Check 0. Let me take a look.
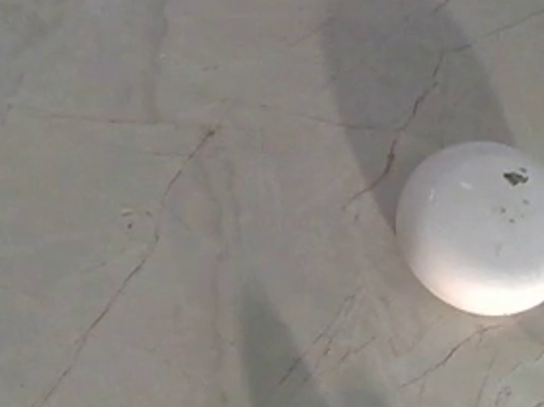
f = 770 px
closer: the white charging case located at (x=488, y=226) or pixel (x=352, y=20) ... white charging case located at (x=488, y=226)
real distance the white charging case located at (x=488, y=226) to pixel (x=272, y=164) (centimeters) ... 6.3
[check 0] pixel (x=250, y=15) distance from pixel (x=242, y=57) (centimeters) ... 1.7
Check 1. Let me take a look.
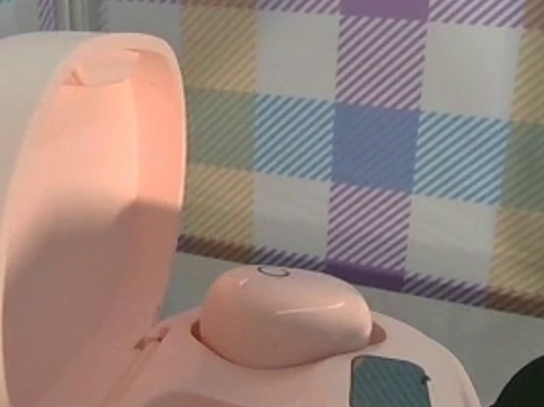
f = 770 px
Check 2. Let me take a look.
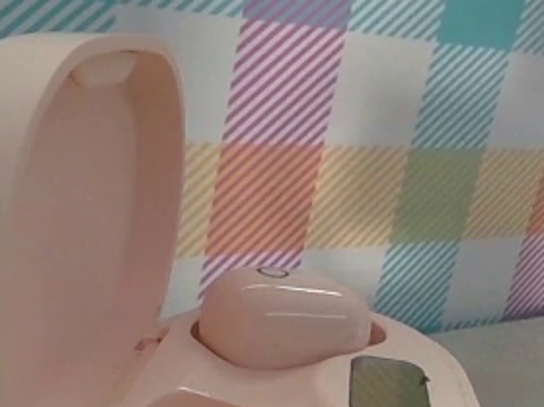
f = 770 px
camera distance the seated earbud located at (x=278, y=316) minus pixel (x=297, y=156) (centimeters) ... -49.2
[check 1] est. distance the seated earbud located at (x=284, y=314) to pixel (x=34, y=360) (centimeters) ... 2.7
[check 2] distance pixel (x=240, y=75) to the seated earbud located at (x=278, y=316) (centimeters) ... 45.5
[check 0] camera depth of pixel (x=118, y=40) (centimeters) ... 23.5
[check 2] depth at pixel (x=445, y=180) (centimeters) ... 66.8
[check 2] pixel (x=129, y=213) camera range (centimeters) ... 10.5
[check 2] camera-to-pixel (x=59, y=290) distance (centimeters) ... 8.7
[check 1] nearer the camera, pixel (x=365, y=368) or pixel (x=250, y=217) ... pixel (x=365, y=368)
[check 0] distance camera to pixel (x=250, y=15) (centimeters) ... 24.6
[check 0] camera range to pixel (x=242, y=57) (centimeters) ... 23.8
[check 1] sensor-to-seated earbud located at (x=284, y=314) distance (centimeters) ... 8.7
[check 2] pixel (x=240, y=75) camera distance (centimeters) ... 52.9
